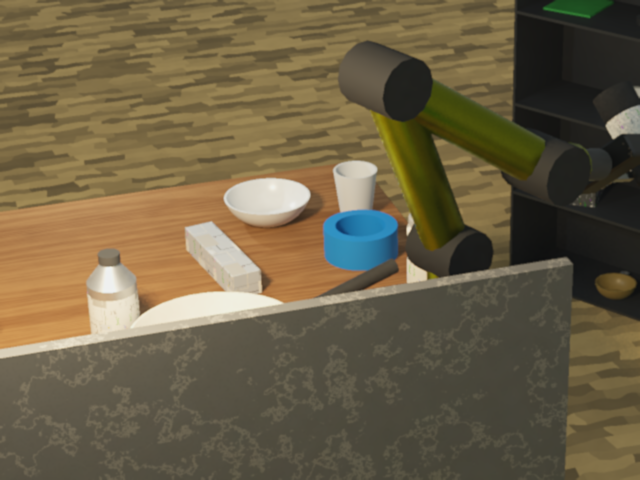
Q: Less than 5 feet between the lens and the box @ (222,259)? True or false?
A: false
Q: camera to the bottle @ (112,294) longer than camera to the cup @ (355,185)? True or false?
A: false
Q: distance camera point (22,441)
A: Depth: 6.4 feet.
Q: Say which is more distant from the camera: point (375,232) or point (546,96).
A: Point (546,96) is the more distant one.
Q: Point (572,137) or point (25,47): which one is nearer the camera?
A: point (572,137)
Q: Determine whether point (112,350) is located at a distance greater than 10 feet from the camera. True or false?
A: false
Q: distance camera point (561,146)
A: 6.9 feet or so.
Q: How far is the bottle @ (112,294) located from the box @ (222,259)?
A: approx 0.8 feet
